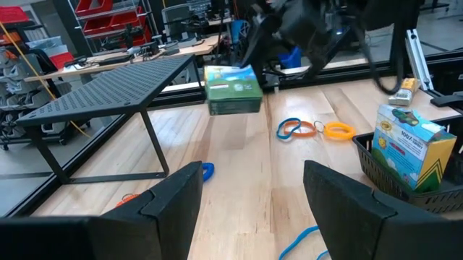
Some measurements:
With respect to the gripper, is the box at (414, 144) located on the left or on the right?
right
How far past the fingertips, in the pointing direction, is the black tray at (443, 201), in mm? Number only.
104
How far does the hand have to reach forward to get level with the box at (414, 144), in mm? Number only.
112
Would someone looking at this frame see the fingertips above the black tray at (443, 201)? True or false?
True.
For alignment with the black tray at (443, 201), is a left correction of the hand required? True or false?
False.
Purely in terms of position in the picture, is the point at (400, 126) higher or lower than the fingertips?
Higher.
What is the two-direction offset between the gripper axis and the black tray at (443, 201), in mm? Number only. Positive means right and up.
(205, -92)
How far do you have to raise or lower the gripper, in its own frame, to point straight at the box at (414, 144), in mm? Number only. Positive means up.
-32
